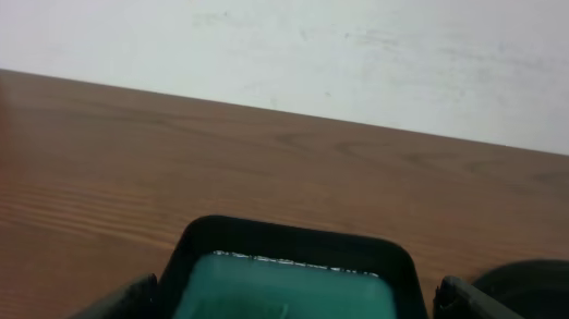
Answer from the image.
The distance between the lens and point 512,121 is 57.6 cm.
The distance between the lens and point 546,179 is 51.5 cm.
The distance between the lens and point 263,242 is 31.6 cm.
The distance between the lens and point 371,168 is 48.5 cm.
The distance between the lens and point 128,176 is 41.7 cm.
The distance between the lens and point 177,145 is 48.1 cm.
